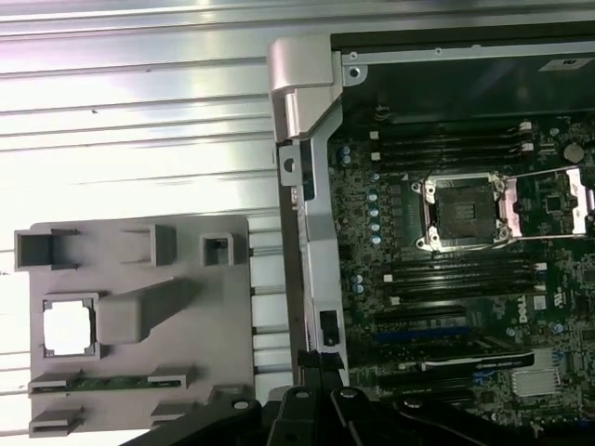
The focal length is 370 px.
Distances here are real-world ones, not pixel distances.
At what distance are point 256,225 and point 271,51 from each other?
0.626ft

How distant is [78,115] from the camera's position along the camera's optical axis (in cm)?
37.5

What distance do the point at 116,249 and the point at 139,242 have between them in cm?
2.4

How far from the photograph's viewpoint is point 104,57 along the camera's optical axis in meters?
0.378

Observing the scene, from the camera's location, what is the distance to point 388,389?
35.3 cm

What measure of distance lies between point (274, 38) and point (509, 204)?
291 mm

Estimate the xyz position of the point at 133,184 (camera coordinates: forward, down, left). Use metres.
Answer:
(0.373, -0.044, 0.167)

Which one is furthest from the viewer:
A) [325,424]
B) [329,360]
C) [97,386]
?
[97,386]

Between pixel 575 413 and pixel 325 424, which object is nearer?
pixel 325 424

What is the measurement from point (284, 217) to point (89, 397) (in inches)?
10.31

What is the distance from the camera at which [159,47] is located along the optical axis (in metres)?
0.380

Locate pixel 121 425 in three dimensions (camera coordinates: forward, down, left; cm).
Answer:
(35.8, 19.5, 17.3)

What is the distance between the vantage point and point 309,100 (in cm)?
21.3

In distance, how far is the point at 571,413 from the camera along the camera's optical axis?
360mm

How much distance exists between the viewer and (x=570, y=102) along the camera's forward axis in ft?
1.111

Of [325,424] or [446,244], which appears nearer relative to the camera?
[325,424]

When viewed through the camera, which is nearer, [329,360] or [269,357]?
[329,360]

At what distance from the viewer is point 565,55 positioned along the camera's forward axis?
222mm

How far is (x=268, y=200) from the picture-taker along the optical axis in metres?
0.376

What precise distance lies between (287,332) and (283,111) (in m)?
0.224

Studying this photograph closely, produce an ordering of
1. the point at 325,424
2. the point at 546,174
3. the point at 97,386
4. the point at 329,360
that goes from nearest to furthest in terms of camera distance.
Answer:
1. the point at 325,424
2. the point at 329,360
3. the point at 97,386
4. the point at 546,174

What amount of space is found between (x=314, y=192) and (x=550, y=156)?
0.289 m

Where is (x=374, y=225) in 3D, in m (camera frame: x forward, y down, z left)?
(0.352, -0.002, -0.073)
